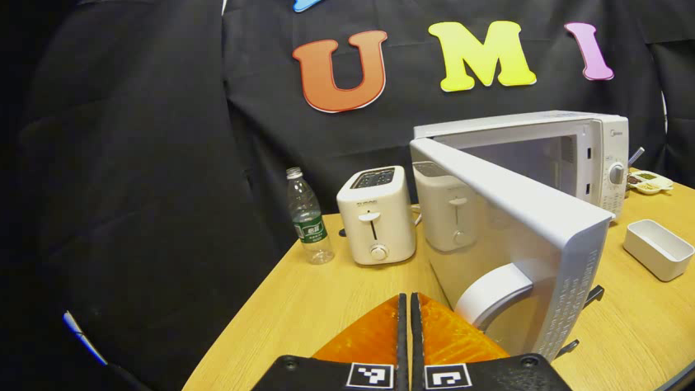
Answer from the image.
the spot at column 486, row 224 depth: 14 centimeters
distance from camera to the spot at column 268, row 30: 72 centimeters
farther target (the spot at column 307, row 325, the spot at column 311, row 222): the spot at column 311, row 222
the spot at column 265, row 58 / the spot at column 268, row 30 distance: 12 centimeters
camera-to-spot at column 265, row 58 distance: 74 centimeters
